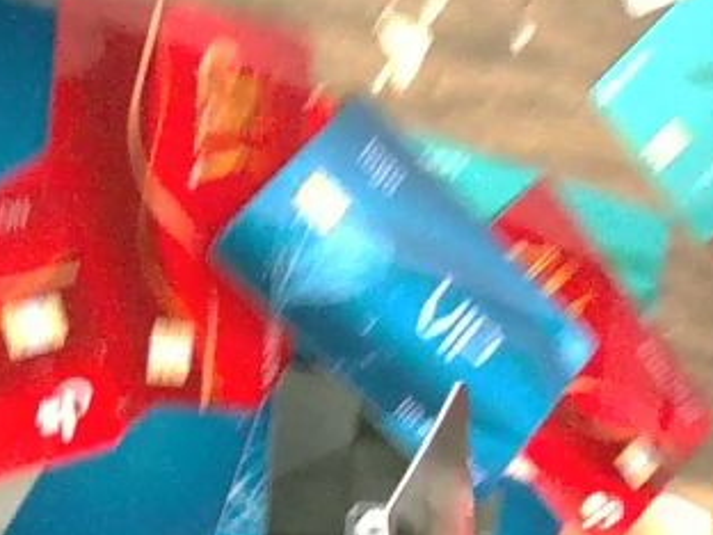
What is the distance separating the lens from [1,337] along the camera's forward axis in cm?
17.9

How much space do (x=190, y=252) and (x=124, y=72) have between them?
1.57 inches

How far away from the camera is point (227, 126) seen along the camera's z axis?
0.202m

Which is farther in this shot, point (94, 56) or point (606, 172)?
point (606, 172)

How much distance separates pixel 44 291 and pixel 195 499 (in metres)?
0.053

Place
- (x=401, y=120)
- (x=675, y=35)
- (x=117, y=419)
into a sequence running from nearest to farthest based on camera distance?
(x=117, y=419) < (x=401, y=120) < (x=675, y=35)

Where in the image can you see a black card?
(430, 524)

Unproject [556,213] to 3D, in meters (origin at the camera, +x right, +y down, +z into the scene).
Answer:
(0.051, -0.013, 0.230)

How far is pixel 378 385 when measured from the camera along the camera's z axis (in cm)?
20.3

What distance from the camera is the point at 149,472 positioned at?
186mm

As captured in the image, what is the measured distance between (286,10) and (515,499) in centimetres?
12.7

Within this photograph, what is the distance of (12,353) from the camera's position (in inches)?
7.07

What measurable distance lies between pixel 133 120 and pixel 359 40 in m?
0.057

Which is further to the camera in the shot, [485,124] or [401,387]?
[485,124]

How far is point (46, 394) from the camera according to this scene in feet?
0.592

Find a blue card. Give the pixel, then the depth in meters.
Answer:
[405,305], 0.209 meters

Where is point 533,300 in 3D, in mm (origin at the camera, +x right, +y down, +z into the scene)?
(44, 9, 223)

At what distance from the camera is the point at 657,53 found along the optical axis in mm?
245

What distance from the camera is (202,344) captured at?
0.193m
